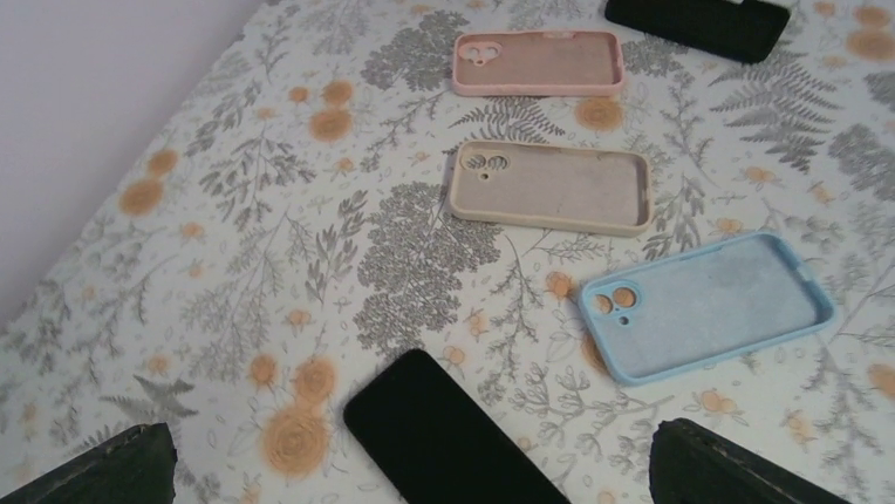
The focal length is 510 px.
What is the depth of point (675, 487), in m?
0.09
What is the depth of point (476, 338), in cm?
35.4
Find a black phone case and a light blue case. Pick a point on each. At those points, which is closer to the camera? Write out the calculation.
Black phone case: pixel (721, 22), depth ≈ 46.9 cm
Light blue case: pixel (731, 298), depth ≈ 34.8 cm
Comparison: 34.8 < 46.9
Answer: light blue case
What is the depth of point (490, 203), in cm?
40.5
